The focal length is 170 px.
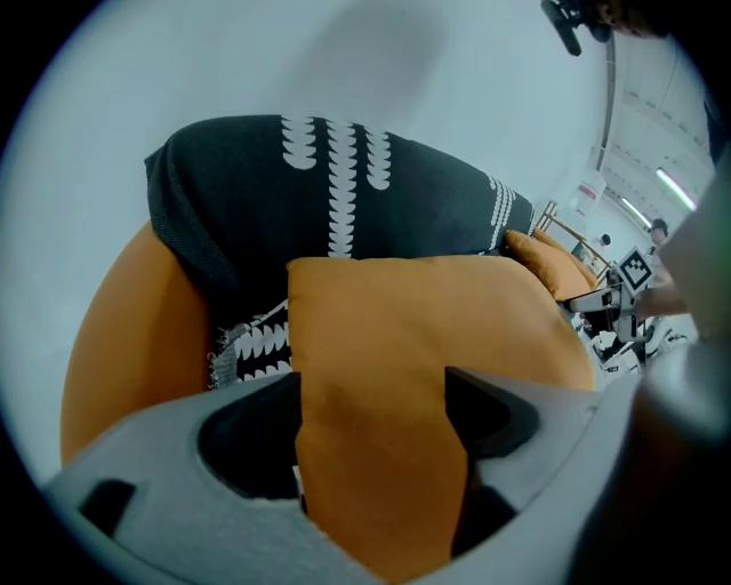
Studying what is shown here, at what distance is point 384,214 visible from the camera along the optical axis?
0.307m

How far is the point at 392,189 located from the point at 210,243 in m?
0.300

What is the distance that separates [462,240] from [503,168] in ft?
1.334

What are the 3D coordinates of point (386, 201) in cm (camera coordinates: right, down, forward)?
(3.2, -16.1, 29.6)

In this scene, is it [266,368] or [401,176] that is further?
[401,176]

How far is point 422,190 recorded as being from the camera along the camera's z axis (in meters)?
0.323

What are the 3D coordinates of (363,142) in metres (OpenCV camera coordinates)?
(-0.009, -0.236, 0.227)

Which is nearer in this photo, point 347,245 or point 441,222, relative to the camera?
point 347,245

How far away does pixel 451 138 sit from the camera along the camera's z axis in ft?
1.095

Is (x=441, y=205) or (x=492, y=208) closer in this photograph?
(x=441, y=205)

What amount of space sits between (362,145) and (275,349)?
0.341 meters

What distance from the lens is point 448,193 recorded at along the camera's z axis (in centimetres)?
36.4

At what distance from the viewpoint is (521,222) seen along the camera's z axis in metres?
0.717

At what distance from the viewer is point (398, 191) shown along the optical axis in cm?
29.7

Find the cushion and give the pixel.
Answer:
[434, 342]

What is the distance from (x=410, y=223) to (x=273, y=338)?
1.106 feet

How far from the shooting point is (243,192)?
0.586 ft

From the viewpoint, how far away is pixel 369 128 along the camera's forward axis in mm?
229
